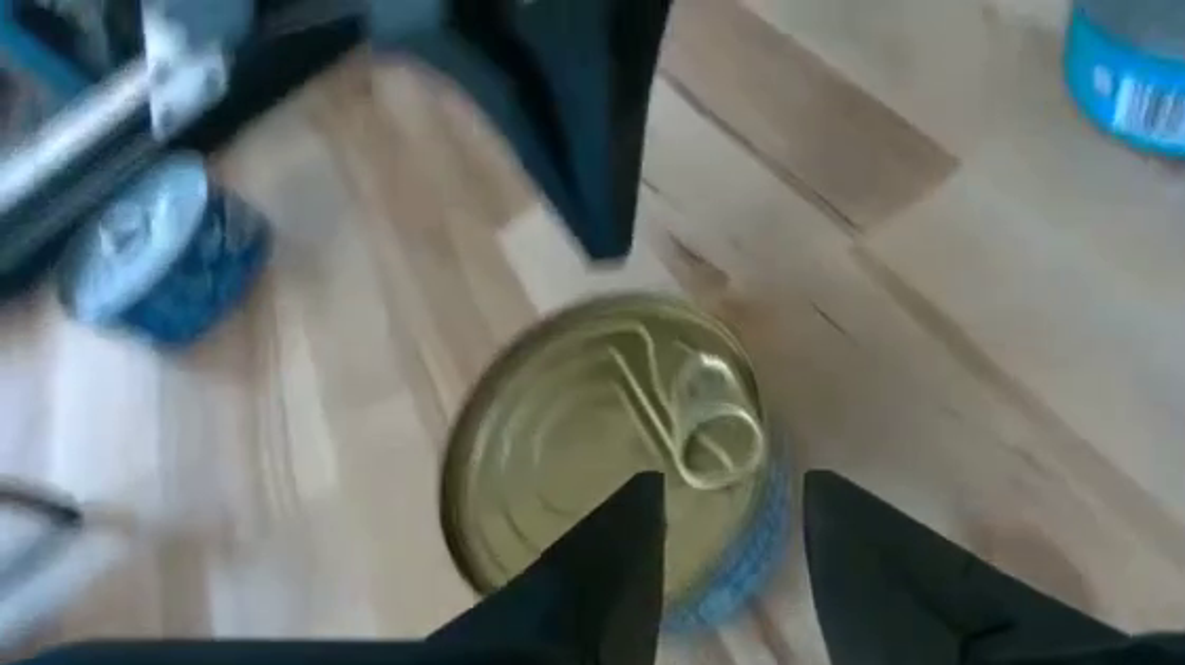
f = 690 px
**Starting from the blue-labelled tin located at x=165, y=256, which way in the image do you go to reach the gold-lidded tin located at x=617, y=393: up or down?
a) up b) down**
b) down

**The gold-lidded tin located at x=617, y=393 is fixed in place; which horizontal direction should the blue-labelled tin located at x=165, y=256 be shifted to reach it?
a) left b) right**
b) right

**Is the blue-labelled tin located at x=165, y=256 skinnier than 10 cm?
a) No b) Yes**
b) Yes

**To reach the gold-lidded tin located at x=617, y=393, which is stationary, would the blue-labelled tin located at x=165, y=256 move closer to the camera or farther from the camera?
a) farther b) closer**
b) closer

